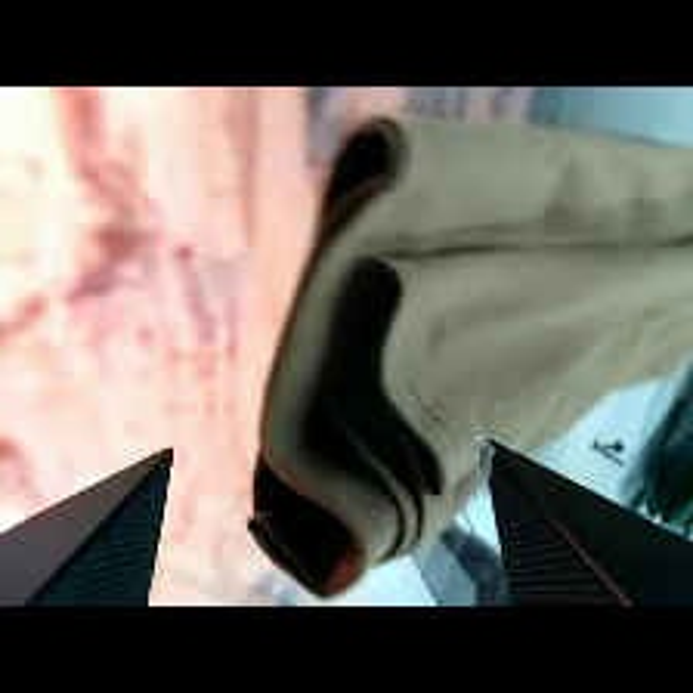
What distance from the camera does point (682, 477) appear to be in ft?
2.758

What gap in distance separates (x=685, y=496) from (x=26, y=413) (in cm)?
83.8

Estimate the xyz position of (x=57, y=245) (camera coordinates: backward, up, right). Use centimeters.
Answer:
(-15.4, 2.3, -5.5)

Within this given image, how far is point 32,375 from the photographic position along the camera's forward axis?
16.5 cm

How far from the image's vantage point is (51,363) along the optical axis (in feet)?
0.547

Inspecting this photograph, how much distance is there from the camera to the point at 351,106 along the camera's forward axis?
0.197 meters

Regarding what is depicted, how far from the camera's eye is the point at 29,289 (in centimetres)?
15.4

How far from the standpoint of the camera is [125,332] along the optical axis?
178mm

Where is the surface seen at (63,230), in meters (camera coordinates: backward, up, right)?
(-0.154, 0.027, -0.054)

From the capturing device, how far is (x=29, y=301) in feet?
0.511

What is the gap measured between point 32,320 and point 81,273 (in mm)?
14

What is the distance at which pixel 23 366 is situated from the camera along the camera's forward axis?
162 millimetres

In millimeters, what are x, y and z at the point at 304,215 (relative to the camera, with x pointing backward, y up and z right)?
(-204, 39, -5)

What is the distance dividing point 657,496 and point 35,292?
83.0 cm

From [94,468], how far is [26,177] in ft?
0.261

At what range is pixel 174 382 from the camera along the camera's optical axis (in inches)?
7.81
